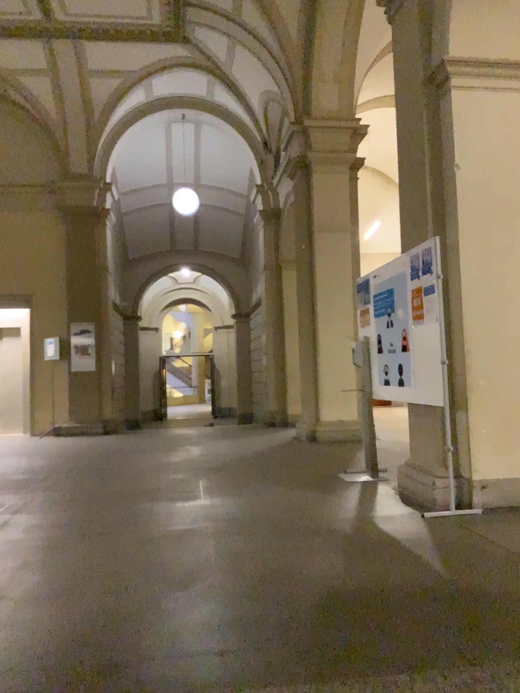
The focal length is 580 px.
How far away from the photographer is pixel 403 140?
4.70 m

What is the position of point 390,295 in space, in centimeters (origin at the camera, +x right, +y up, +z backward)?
(110, 37, -485)

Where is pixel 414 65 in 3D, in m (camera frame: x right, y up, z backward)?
(1.22, 2.14, -4.53)

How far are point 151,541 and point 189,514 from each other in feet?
1.99

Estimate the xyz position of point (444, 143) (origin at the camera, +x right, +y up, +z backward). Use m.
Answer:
(1.37, 1.44, -4.26)

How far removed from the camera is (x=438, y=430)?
13.8ft

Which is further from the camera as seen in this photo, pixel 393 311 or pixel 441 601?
pixel 393 311

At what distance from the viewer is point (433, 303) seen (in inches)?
159

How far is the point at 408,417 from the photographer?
14.5 feet

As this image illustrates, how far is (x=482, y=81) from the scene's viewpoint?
4.24 meters

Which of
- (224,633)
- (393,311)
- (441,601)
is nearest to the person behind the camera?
(224,633)

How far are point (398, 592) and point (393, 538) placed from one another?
825 millimetres

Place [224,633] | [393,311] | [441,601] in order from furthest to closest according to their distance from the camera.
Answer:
[393,311] > [441,601] > [224,633]

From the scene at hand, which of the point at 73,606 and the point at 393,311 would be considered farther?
the point at 393,311

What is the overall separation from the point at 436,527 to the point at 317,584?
1.20 m

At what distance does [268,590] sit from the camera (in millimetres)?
2621

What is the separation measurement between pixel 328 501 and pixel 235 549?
1.27m

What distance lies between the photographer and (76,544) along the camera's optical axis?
3.45 m

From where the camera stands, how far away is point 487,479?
4.01 metres

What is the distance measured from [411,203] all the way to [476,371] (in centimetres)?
142

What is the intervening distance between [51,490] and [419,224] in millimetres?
3741

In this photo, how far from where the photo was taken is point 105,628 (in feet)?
7.54
